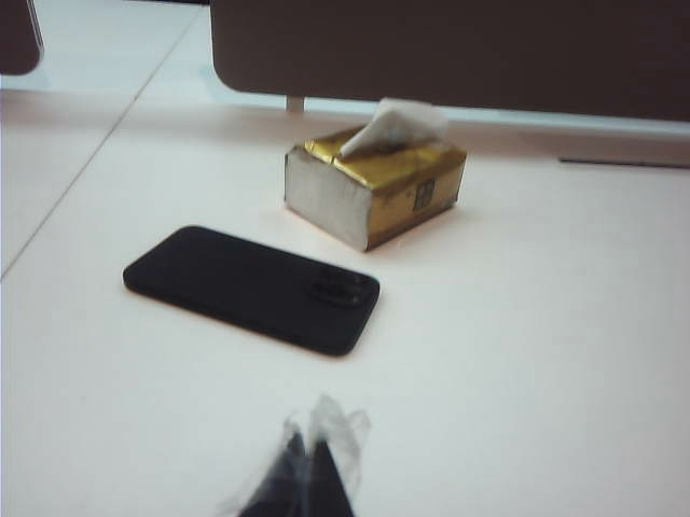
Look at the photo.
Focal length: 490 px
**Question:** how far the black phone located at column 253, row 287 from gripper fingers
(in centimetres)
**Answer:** approx. 24.0 centimetres

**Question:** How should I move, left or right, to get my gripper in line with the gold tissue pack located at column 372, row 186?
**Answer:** right

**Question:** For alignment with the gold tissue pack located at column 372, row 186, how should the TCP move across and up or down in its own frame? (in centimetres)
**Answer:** 2.0 centimetres right / 4.9 centimetres down

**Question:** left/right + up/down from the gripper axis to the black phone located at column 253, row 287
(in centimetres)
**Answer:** 6.0 centimetres left / 9.5 centimetres down

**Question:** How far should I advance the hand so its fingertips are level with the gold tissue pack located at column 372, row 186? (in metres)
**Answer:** approx. 0.280 metres

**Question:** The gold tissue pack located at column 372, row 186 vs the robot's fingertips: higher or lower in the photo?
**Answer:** higher

